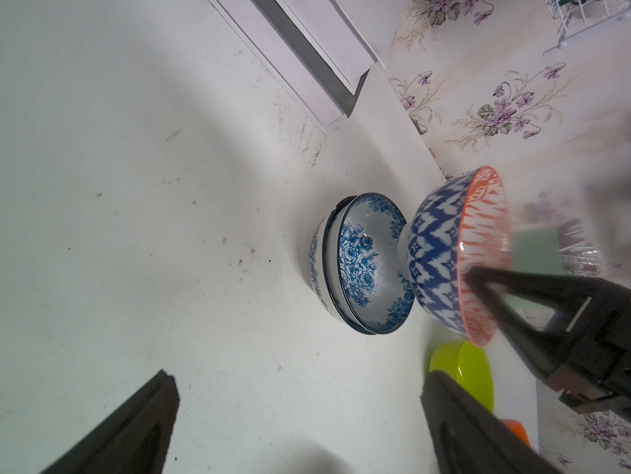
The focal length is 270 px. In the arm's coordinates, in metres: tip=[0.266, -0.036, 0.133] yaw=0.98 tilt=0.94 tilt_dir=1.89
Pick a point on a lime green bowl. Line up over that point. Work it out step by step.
Lime green bowl: at (458, 358)
Where the gripper would land: (189, 341)
Gap right in the picture ≈ 0.312 m
Gap up in the picture ≈ -0.043 m
Picture right, in the arm's axes = (cos(yaw), sin(yaw)) = (cos(0.98), sin(0.98)) = (0.557, 0.830)
Picture up, in the arm's axes = (-sin(yaw), cos(yaw)) = (-0.830, 0.557)
Move = gap right · picture right + gap up · picture up = 0.312 · (0.557, 0.830) + (-0.043) · (-0.830, 0.557) = (0.209, 0.235) m
Target = tip + move = (0.266, -0.036) + (0.209, 0.235) = (0.475, 0.199) m
Distance to move = √(0.209² + 0.235²) = 0.314 m
Lined up already (within 0.02 m)? 0.314 ≥ 0.02, so no
